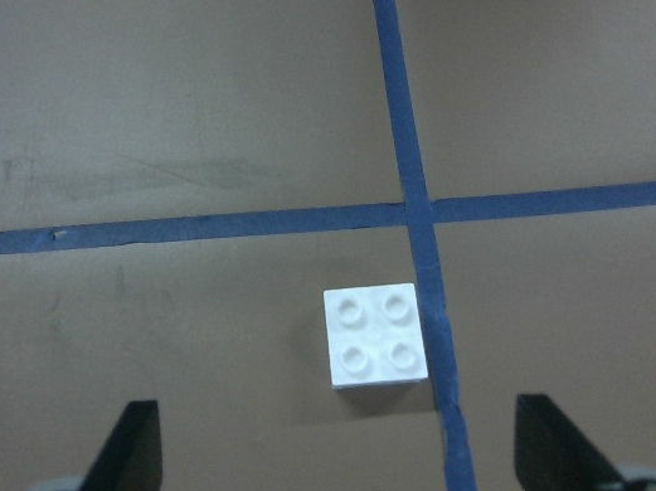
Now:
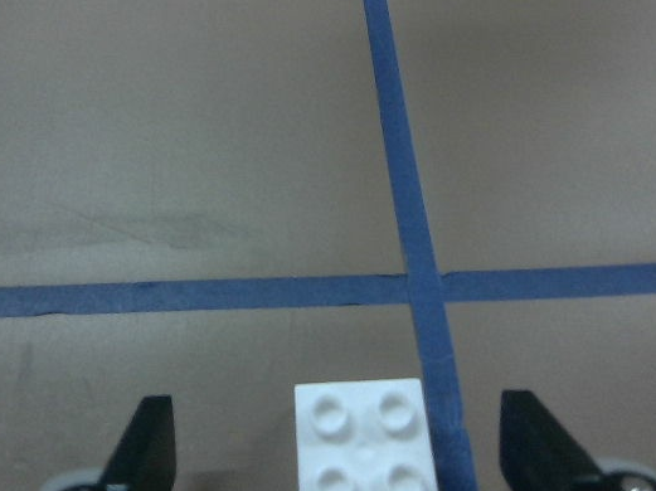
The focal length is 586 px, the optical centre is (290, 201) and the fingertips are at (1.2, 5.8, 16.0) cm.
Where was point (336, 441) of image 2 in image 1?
[354, 328]
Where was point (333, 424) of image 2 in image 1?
[352, 317]
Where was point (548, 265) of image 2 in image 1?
[515, 190]
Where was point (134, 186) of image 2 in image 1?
[184, 137]
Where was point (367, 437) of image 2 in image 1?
[376, 325]
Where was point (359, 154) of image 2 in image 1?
[365, 102]
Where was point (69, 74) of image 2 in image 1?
[117, 38]
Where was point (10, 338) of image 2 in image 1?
[105, 262]
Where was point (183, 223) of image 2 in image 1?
[226, 167]
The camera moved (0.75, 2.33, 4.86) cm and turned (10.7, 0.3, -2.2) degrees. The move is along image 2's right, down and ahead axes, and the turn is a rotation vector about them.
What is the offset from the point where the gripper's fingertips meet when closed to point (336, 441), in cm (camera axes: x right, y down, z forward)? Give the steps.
Same point in image 1: (354, 328)
Lens distortion: small
Without the rotation = (354, 328) rotated by (-10.7, -0.3, 2.2) degrees = (347, 451)
Disparity in x = 347 - 336 = 11 px
Pixels from centre = 347 - 290 = 57 px
Depth = (focal length * move right - pixels from centre * move ahead) / disparity = (586 * 0.75 - 57 * 4.86) / 11 = (439.5 - 277.02) / 11 = 162.48 / 11 = 14.8 cm
Right of the camera = (x - centre x) * depth / focal length = (336 - 290) * 14.8 / 586 = 1.2 cm
Down from the camera = (y - centre y) * depth / focal length = (441 - 201) * 14.8 / 586 = 6.1 cm
From the fingertips = (right, down, depth) - fingertips = (1.2, 6.1, 14.8) - (1.2, 5.8, 16.0) = (0.0, 0.3, -1.2) cm
Between the fingers? yes
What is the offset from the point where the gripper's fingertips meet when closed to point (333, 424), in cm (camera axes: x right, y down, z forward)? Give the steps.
Same point in image 1: (352, 317)
Lens distortion: small
Without the rotation = (352, 317) rotated by (-10.7, -0.3, 2.2) degrees = (345, 439)
Disparity in y = 439 - 424 = 15 px
Pixels from centre = 439 - 201 = 238 px
Depth = (focal length * move down - pixels from centre * move ahead) / disparity = (586 * 2.33 - 238 * 4.86) / 15 = (1365.38 - 1156.68) / 15 = 208.7 / 15 = 13.9 cm
Right of the camera = (x - centre x) * depth / focal length = (333 - 290) * 13.9 / 586 = 1.0 cm
Down from the camera = (y - centre y) * depth / focal length = (424 - 201) * 13.9 / 586 = 5.3 cm
From the fingertips = (right, down, depth) - fingertips = (1.0, 5.3, 13.9) - (1.2, 5.8, 16.0) = (-0.2, -0.5, -2.1) cm
Between the fingers? yes
